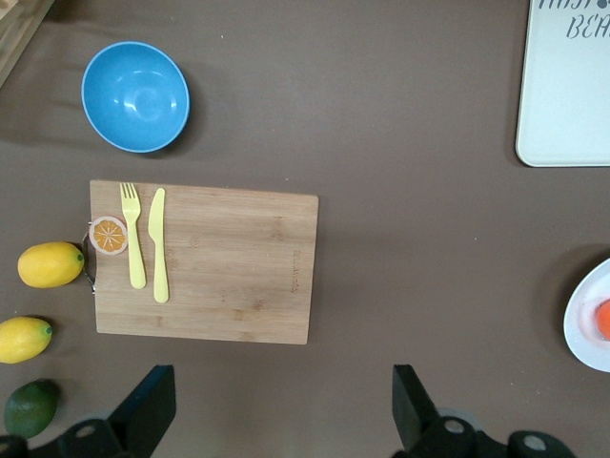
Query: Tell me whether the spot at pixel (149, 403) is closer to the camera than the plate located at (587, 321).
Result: Yes.
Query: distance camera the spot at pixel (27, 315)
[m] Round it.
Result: Roughly 0.58 m.
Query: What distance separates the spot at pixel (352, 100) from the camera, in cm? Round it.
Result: Roughly 53 cm.
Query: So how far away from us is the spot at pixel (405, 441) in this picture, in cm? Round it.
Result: Roughly 13 cm.
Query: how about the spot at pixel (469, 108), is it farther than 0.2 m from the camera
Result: Yes.
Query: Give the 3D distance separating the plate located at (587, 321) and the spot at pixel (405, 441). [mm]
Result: Roughly 653 mm.
